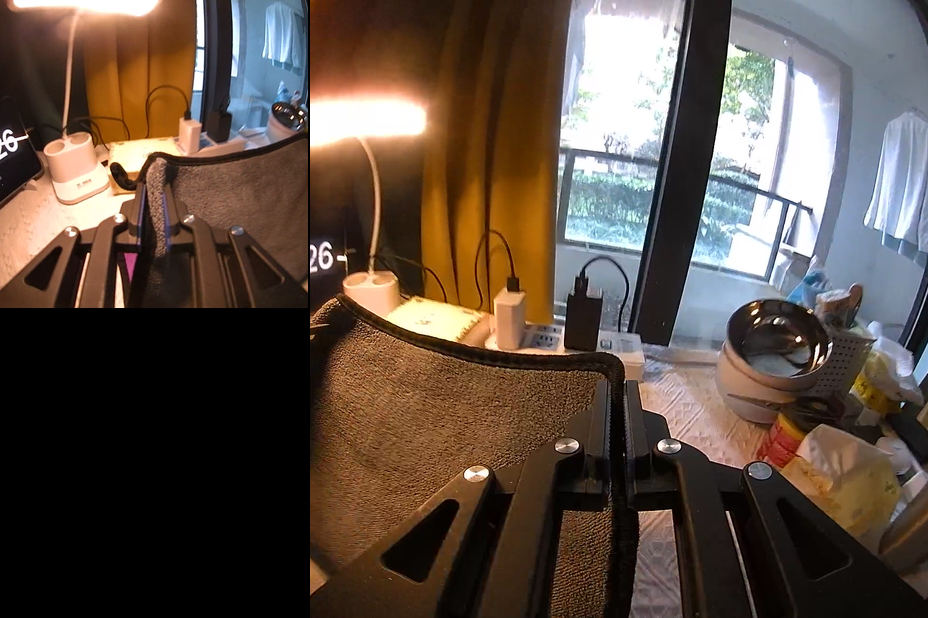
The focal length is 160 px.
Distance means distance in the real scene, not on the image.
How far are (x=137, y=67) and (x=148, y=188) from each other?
24.6 centimetres

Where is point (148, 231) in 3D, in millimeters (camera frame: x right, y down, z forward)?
(-4, 49, 91)

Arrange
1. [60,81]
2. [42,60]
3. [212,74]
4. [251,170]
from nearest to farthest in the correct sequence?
[251,170] → [42,60] → [60,81] → [212,74]

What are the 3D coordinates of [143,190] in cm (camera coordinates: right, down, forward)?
(-0.7, 2.5, 10.8)

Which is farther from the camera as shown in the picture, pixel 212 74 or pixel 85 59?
pixel 212 74

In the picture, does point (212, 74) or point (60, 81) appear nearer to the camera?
point (60, 81)

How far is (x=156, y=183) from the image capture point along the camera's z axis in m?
0.112

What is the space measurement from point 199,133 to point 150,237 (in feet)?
0.758

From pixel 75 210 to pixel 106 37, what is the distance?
29.2 centimetres

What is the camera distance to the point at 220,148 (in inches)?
12.70

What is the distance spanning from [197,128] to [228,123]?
0.299 ft

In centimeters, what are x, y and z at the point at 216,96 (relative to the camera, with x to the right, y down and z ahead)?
(19.9, -18.3, 45.1)

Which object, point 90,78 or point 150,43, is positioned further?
point 90,78

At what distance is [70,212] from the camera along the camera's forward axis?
20.7 cm

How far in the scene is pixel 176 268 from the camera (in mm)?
88

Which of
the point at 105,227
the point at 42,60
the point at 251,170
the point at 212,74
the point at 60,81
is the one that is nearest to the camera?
the point at 105,227

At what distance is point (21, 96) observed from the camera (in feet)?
0.713

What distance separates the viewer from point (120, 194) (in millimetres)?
244

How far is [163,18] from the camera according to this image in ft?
0.678

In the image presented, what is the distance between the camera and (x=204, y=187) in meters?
0.129

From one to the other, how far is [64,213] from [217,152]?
0.318m

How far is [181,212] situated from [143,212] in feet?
0.072

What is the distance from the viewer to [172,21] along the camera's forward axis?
8.27 inches
